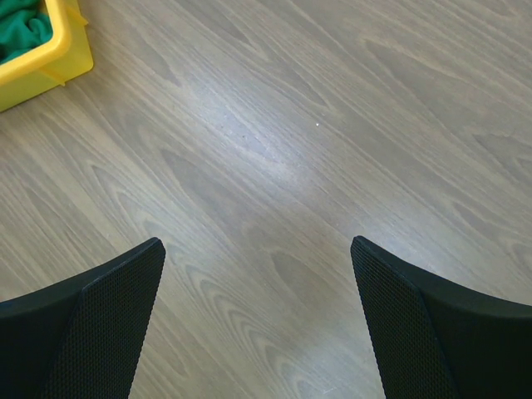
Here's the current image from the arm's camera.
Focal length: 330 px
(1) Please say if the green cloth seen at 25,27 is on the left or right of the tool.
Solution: Left
